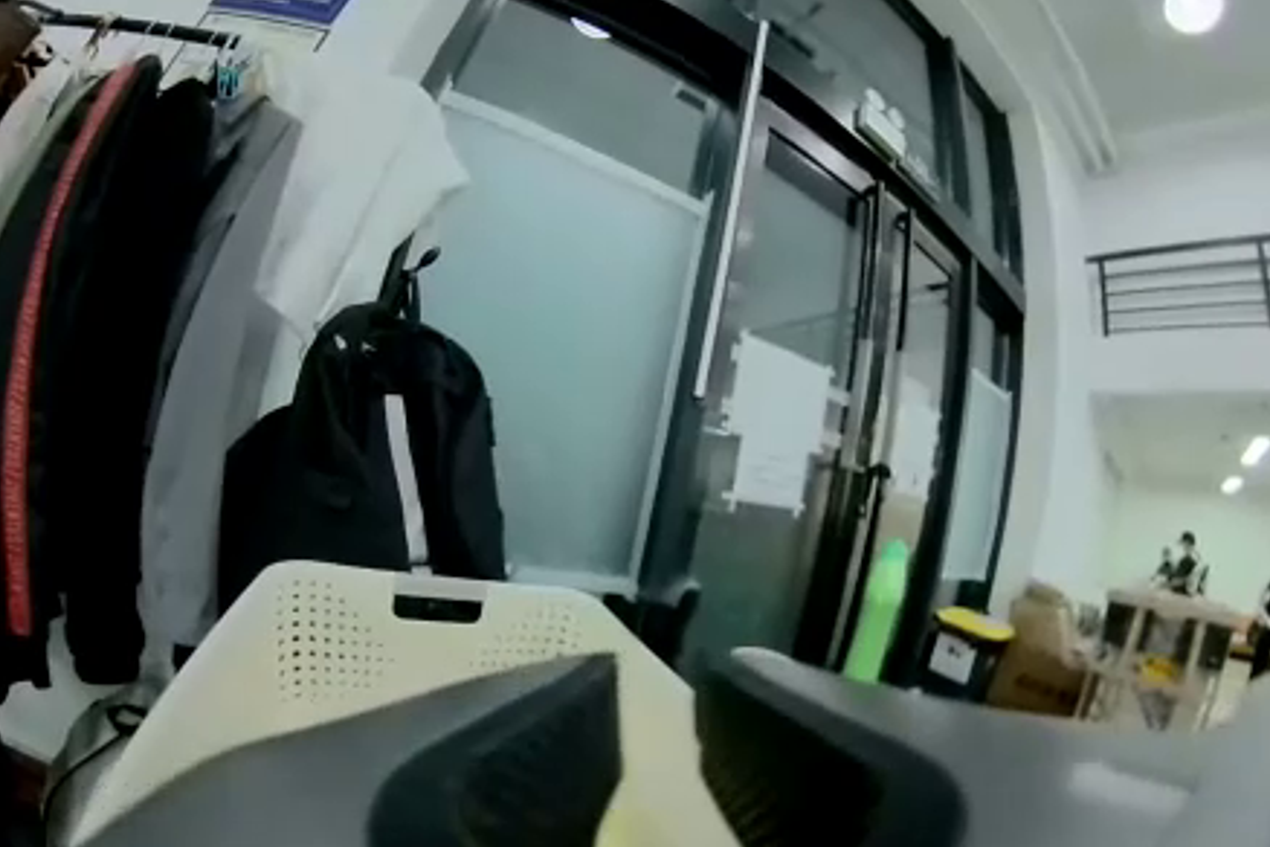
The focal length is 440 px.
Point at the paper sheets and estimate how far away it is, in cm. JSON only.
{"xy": [790, 422], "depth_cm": 152.4}
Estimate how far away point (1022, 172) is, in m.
2.564
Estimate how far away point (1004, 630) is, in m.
1.903
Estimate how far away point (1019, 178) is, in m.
2.585
